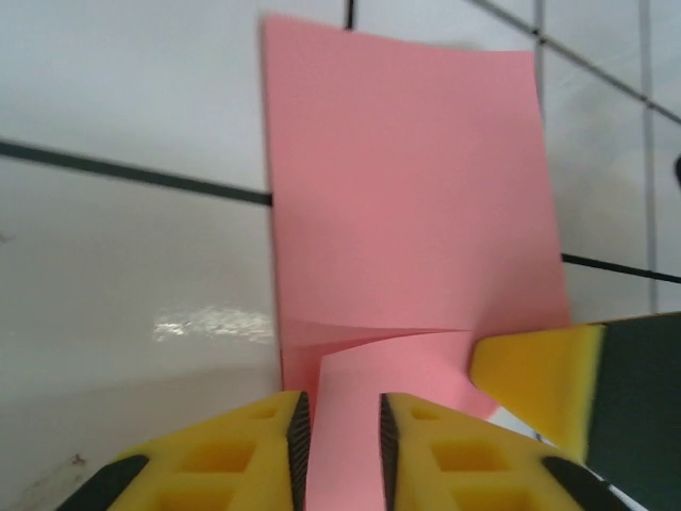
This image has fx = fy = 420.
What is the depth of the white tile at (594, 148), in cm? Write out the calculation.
True size ≈ 9.3 cm
Edge pixels: (593, 77), (597, 258)
Size in the image = sqrt((597 - 593)^2 + (258 - 77)^2) = 181 px
Depth = focal length * true size / size in the image = 420 * 9.3 / 181 = 21.6 cm
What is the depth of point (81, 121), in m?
0.097
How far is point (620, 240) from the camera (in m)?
0.213
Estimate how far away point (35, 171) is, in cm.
9.2
